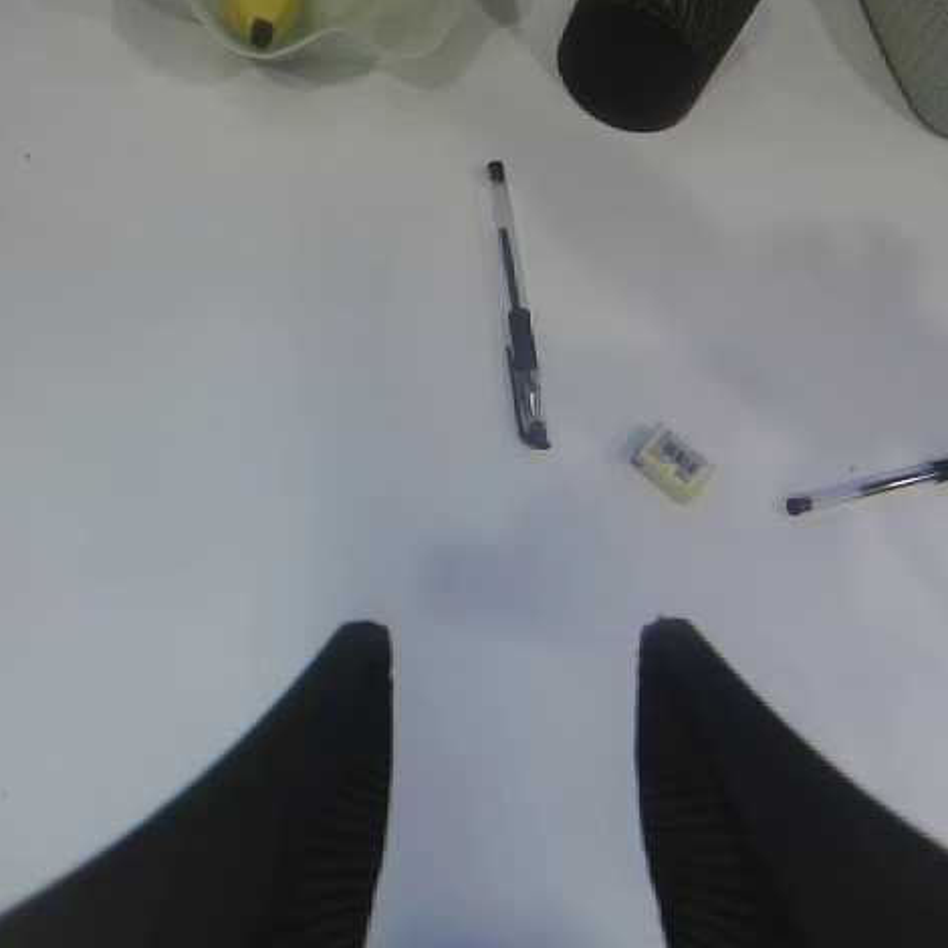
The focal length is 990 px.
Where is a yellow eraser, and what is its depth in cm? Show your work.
Position in the image: (666, 458)
Edges: (645, 441), (701, 490)
Apparent span = √((701 - 645)² + (490 - 441)²) = 74 px
Real span ≈ 3.3 cm
Depth = focal length × real span / apparent span = 990 × 3.3 / 74 = 44.1 cm
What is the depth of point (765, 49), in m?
0.569
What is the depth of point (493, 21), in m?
0.523
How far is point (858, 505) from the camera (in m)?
0.471
